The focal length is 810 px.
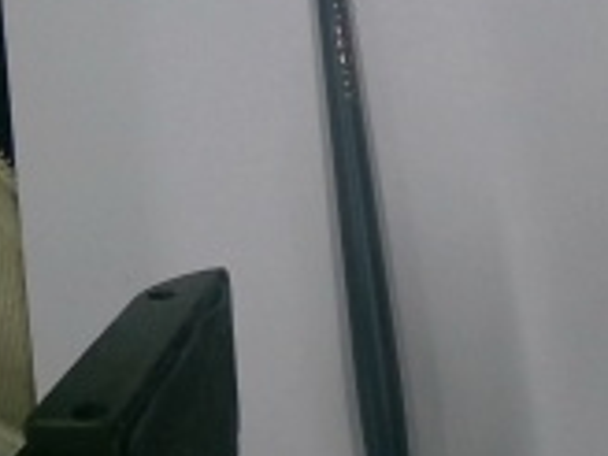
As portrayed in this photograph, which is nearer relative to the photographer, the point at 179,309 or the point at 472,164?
the point at 179,309

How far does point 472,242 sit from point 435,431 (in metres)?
0.036

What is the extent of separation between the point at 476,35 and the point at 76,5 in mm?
80

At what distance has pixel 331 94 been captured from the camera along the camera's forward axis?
0.157m

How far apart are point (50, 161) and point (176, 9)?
1.53 inches

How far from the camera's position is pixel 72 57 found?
16.9 centimetres

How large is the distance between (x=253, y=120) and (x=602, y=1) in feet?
0.235

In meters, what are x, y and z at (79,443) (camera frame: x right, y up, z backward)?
(-0.017, -0.017, -0.065)

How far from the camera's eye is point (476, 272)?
14.9 cm

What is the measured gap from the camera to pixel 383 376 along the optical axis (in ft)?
0.477

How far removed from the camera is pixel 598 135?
149 millimetres

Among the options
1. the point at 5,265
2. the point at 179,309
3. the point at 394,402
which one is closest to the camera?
the point at 179,309

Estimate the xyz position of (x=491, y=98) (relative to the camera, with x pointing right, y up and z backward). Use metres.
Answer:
(0.036, 0.025, -0.154)

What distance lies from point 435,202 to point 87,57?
0.075 m

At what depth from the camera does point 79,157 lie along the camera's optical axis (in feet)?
0.543

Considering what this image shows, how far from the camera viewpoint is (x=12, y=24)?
0.171 meters

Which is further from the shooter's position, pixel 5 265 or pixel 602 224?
pixel 5 265

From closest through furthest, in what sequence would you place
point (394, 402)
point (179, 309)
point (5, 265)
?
1. point (179, 309)
2. point (394, 402)
3. point (5, 265)

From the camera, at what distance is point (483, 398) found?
0.145 metres

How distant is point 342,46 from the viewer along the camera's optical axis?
15.8 centimetres

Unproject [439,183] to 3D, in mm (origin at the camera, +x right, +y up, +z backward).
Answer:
(26, 8, -153)

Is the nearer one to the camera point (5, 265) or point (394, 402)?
point (394, 402)

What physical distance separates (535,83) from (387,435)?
7.2 centimetres
